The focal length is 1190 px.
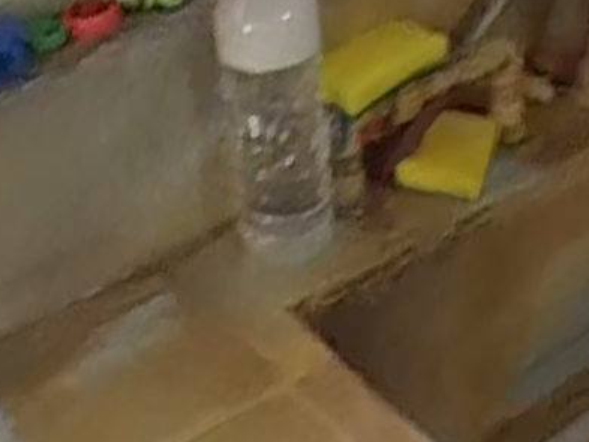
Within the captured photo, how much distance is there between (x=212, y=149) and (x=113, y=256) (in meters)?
0.120

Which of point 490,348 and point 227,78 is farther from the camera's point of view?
point 490,348

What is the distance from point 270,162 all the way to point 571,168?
0.290 m

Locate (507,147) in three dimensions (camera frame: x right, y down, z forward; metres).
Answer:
(0.184, -0.064, 1.037)

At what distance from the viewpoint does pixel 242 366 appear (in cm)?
85.6

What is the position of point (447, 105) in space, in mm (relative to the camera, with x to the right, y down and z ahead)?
(127, -96, 989)

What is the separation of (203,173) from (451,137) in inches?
8.98

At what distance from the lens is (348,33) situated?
90.7 cm

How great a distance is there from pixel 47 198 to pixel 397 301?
0.313m

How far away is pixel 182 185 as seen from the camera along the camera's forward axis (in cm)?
90.5

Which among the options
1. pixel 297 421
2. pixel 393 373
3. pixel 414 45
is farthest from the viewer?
pixel 393 373

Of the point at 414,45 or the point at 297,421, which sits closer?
the point at 297,421

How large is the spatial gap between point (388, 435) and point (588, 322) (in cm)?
43.6

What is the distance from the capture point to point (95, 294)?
37.29 inches

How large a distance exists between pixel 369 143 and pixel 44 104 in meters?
0.277

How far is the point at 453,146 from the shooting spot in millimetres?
1005

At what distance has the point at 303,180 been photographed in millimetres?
916

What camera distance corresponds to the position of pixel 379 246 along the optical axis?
0.969 metres

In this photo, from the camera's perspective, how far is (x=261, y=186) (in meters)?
0.914

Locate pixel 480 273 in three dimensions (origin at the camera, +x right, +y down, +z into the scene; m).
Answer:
(0.160, 0.045, 1.033)

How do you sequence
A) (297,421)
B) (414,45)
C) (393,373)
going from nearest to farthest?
(297,421) → (414,45) → (393,373)

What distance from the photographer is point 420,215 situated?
38.75 inches
